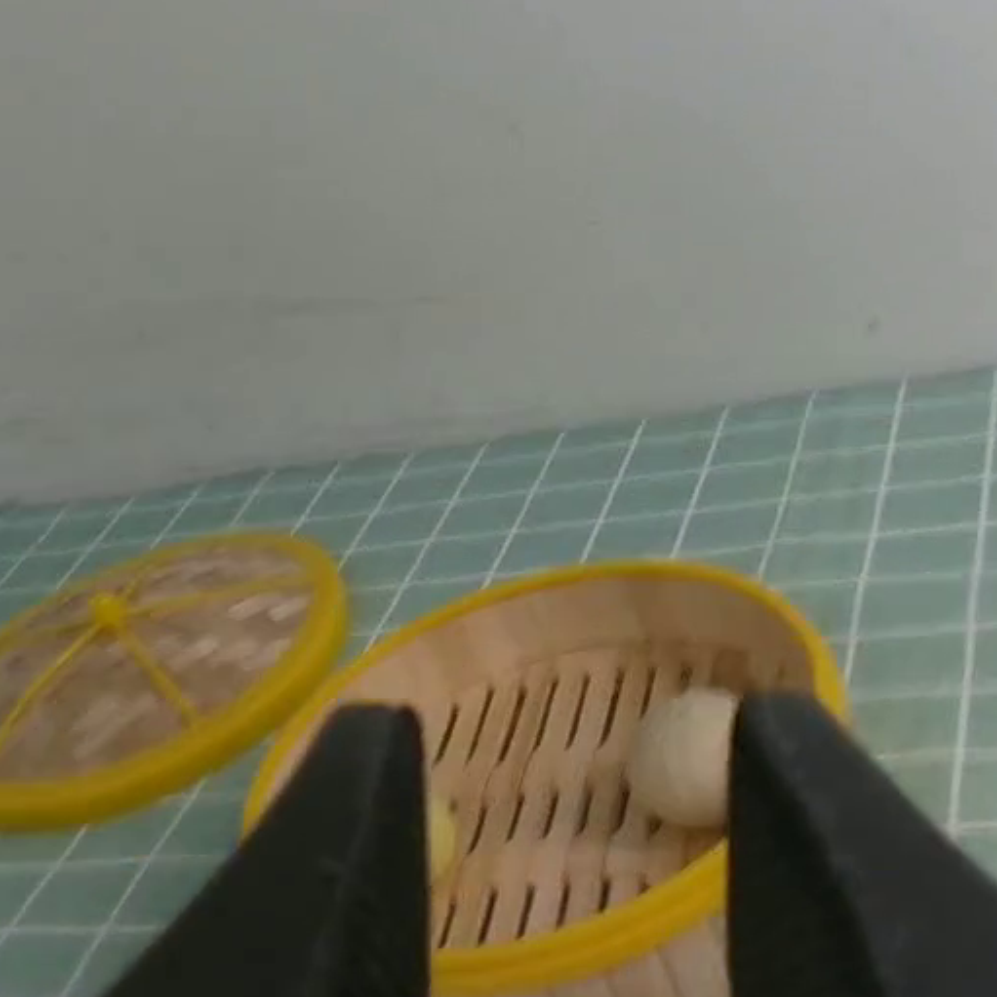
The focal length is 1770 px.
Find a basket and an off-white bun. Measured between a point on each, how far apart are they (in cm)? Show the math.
Basket: pixel (558, 955), depth ≈ 54.1 cm
Off-white bun: pixel (683, 756), depth ≈ 61.7 cm
Difference in the image plane ≈ 6.4 cm
Depth difference = 61.7 - 54.1 = 7.6 cm
Straight-line distance = √(difference in the image plane² + depth difference²) = √(6.4² + 7.6²) = 9.9 cm
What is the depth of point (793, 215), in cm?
90.2
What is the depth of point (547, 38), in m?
0.88
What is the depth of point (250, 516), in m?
1.05
